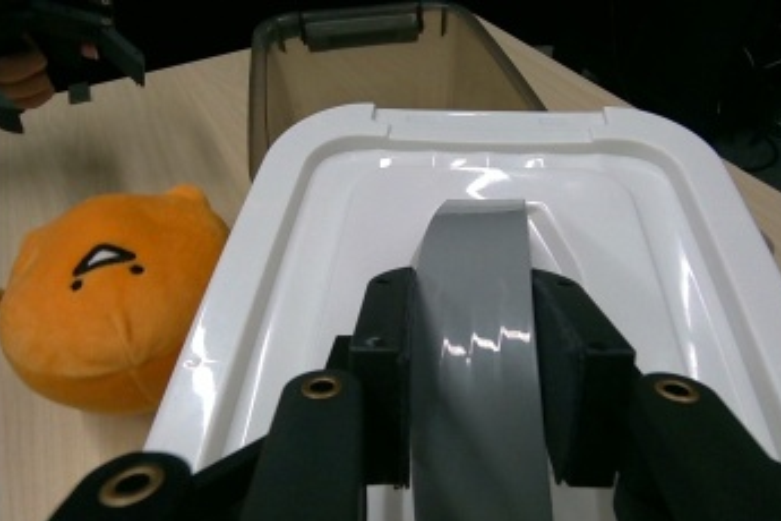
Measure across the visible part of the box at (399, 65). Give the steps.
Physical span ≈ 16.9 cm
Endpoints: (249, 100), (494, 43)
Span in the image = sqrt((494 - 249)^2 + (100 - 43)^2) = 252 px
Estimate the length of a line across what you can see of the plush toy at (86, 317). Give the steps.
Physical span ≈ 11.5 cm
Endpoints: (53, 400), (136, 196)
Span in the image = sqrt((136 - 53)^2 + (400 - 196)^2) = 220 px
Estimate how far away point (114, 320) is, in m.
0.227
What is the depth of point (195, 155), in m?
0.474
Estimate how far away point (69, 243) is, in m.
0.249
